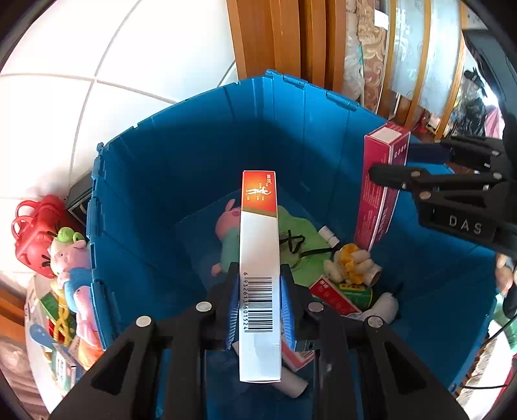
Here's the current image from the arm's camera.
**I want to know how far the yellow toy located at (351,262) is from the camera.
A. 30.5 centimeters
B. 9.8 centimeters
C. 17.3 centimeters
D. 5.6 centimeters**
A

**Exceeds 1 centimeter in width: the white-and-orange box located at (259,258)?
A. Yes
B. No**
A

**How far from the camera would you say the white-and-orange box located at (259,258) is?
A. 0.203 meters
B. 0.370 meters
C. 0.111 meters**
C

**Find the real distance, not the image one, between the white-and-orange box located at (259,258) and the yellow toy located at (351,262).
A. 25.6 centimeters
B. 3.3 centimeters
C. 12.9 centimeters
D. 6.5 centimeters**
A

